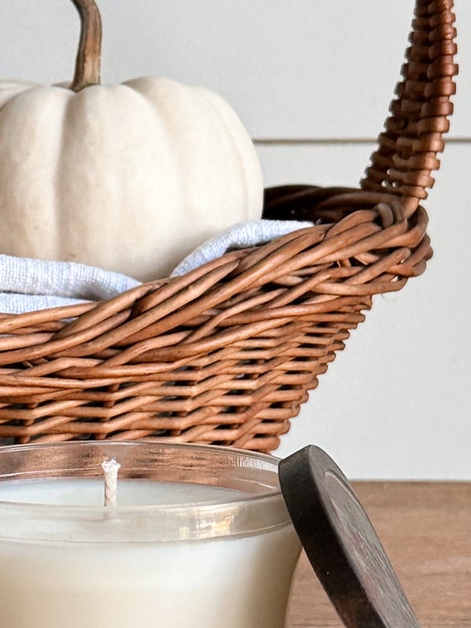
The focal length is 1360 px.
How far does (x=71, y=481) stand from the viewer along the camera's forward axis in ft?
1.56

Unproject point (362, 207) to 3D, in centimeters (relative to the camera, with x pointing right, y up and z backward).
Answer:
(7, 6, -74)

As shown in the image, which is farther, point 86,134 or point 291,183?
point 291,183

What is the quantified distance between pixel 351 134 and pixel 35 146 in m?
0.39

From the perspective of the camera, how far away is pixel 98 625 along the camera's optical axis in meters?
0.40

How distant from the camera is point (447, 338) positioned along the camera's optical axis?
41.1 inches

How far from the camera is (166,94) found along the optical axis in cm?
71

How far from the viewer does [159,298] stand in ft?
1.89

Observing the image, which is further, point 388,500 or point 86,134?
point 388,500

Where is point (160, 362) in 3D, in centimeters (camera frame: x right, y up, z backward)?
(-3, -2, -59)

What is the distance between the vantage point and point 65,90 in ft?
2.36

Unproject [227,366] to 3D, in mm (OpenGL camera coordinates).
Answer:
(-4, -24, -629)

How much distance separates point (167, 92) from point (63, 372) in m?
0.20

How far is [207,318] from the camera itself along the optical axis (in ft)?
1.97

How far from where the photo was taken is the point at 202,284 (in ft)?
1.93

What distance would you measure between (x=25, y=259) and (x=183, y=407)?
0.32ft

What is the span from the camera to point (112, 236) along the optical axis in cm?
66

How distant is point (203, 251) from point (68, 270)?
7cm

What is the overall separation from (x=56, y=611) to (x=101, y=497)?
6cm

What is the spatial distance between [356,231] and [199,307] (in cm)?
11
